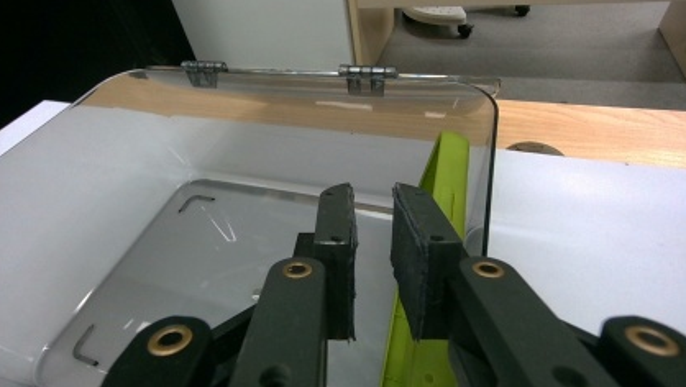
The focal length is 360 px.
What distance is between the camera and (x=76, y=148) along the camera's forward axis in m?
0.210

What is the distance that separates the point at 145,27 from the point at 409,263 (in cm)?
148.4

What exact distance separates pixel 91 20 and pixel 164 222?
4.226 feet

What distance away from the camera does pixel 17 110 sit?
1.064 meters

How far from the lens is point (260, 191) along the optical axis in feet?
0.904

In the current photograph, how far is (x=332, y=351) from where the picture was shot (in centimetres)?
18.6

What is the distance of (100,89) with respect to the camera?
8.59 inches

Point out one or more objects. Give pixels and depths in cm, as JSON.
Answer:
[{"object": "green case", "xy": [450, 171], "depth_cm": 15.5}]

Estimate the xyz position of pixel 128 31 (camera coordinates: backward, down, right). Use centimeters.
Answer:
(-119.1, -54.7, -72.5)

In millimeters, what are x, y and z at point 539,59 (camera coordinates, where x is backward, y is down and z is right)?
(-1474, -557, 817)

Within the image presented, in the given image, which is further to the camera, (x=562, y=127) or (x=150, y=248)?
(x=562, y=127)

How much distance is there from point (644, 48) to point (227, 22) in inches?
66.45

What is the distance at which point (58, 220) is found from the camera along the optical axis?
205 mm

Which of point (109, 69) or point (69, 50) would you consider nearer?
point (69, 50)

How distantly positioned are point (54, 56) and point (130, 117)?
4.030 feet

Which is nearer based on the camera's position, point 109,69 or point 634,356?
point 634,356

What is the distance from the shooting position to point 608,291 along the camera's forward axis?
7.42 inches

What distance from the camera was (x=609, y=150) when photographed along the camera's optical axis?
11.12 inches
